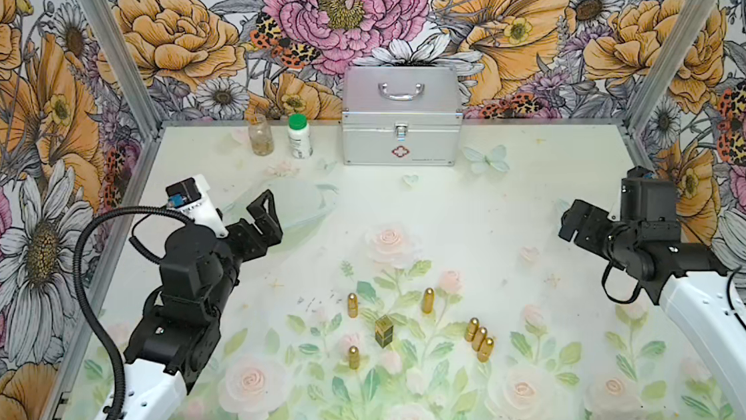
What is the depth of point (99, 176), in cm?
105.3
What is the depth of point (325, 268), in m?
1.02
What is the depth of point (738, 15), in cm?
93.0
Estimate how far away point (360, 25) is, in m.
1.07
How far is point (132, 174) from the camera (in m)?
1.21
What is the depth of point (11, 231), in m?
0.79
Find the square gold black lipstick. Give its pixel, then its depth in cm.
(383, 328), 84.0 cm
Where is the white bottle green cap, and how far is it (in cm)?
(298, 132), 111.8 cm
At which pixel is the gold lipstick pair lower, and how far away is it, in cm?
(483, 346), 84.7 cm
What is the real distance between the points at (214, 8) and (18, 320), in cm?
65.8
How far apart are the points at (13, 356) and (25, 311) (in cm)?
6.8
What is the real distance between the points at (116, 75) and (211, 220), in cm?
62.8
